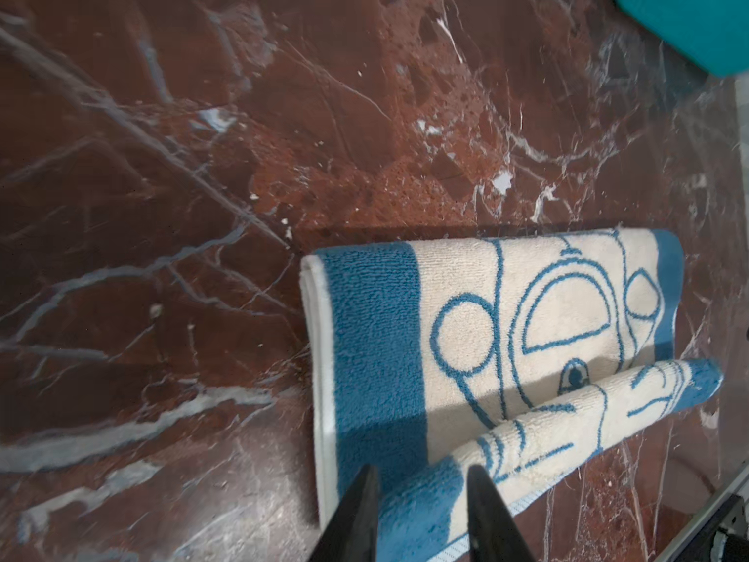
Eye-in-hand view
(1) Tell me how much farther the gripper must advance to line up with the towel @ (460,332). In centimeters, please.
Solution: Close to 9.8 cm.
